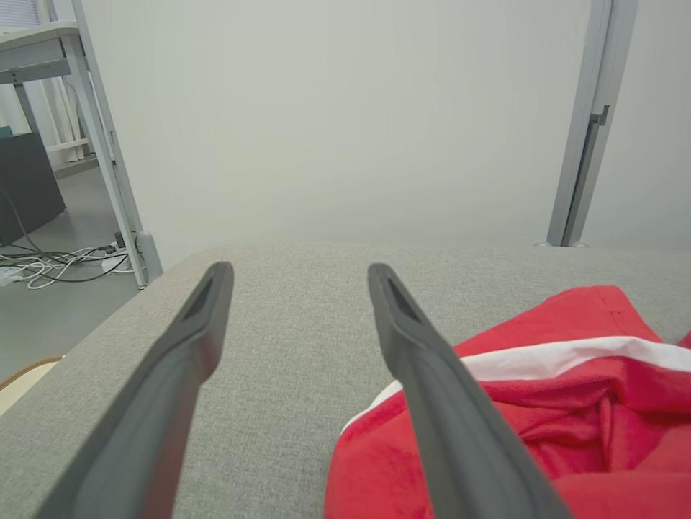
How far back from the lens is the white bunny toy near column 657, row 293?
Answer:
I don't see any white bunny toy in this image.
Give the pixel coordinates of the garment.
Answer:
column 605, row 419
